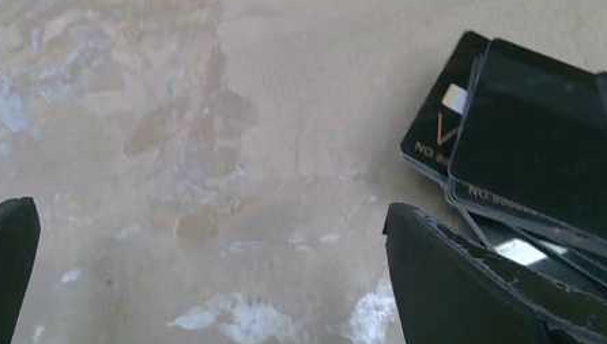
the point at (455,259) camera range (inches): 4
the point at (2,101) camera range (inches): 8
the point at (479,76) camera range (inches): 8
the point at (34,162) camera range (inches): 8
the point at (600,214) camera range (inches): 7
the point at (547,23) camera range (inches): 9
